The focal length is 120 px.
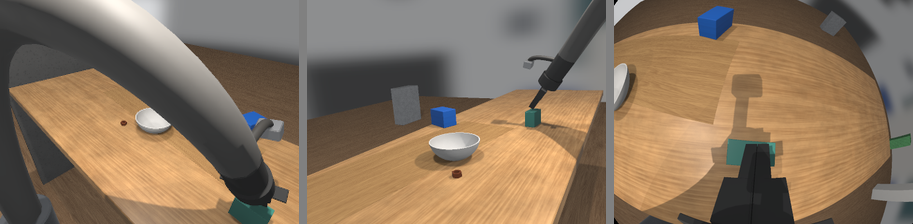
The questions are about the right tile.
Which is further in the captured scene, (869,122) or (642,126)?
(869,122)

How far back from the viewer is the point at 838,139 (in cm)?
25.3

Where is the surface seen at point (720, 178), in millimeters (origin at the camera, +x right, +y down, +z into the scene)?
(-73, 112, 161)

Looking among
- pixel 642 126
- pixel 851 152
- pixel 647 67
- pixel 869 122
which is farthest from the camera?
pixel 869 122

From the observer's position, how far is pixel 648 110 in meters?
0.150

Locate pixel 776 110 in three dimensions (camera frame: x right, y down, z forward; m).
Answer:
(0.027, -0.002, 0.227)

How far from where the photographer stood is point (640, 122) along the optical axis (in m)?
0.138

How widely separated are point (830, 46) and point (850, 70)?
2.021m

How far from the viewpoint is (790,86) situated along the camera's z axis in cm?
25.4

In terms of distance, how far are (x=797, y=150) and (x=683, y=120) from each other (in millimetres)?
224

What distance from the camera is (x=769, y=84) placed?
0.241 meters

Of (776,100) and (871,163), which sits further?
(871,163)

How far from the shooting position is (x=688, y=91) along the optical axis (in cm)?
18.8

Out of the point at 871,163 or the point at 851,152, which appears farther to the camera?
the point at 871,163

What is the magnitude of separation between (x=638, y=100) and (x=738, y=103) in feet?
0.790

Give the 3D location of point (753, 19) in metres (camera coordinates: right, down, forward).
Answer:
(-0.164, -1.437, 1.377)

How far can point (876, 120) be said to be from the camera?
1.192 ft

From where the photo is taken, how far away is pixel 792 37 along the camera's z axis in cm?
32.8

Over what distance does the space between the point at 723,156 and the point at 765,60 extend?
225mm

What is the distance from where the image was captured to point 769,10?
163.5 centimetres

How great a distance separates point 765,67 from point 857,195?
2.092 meters

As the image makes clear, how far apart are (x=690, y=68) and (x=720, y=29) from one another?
12.6cm

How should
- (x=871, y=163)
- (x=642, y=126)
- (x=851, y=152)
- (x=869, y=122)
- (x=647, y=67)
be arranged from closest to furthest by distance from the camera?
(x=642, y=126) < (x=647, y=67) < (x=851, y=152) < (x=871, y=163) < (x=869, y=122)
